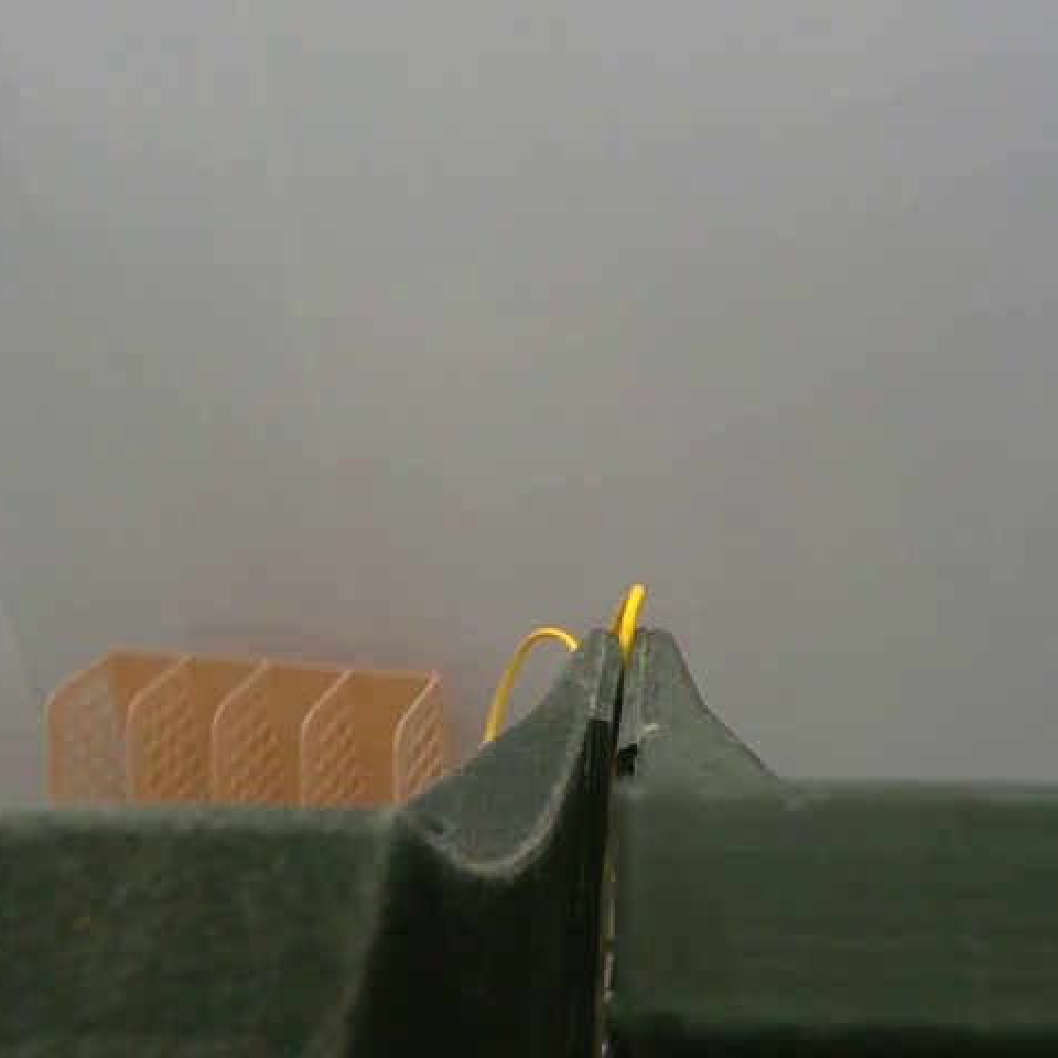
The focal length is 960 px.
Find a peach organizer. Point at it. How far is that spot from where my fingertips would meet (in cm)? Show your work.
Where the fingertips would meet: pixel (623, 652), depth ≈ 14.9 cm
Peach organizer: pixel (181, 728), depth ≈ 85.0 cm
Forward = object depth - fingertip depth = 85.0 - 14.9 = 70.1 cm
Right of the fingertips ≈ -43.3 cm
Down from the fingertips ≈ 15.2 cm
Total distance = √(forward² + right² + down²) = √(70.1² + (-43.3)² + 15.2²) = 83.8 cm
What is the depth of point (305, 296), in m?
0.75
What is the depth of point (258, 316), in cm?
76.5
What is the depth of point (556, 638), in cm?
81.5
